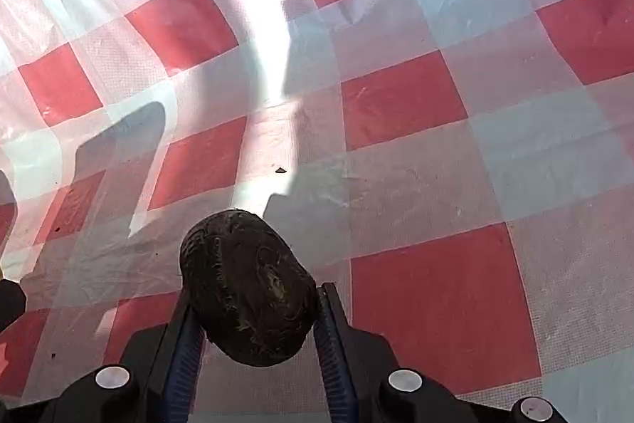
* **est. distance the dark wrinkled fruit at x=254, y=299 to the red-and-white checked cloth at x=479, y=13:** 19 centimeters
* **the dark wrinkled fruit observed depth:** 10 centimeters
* **viewer distance to the red-and-white checked cloth:** 19 centimeters
* **the dark wrinkled fruit width, estimated:** 4 centimeters
